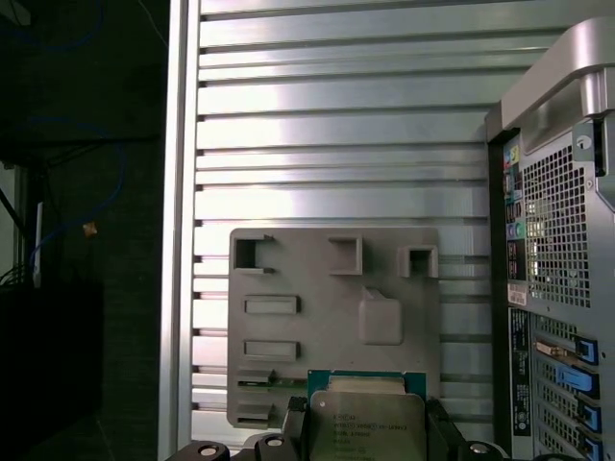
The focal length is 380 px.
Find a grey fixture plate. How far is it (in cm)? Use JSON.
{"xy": [327, 287], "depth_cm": 39.4}
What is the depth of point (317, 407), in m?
0.150
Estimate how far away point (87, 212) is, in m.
1.305
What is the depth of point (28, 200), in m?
1.281
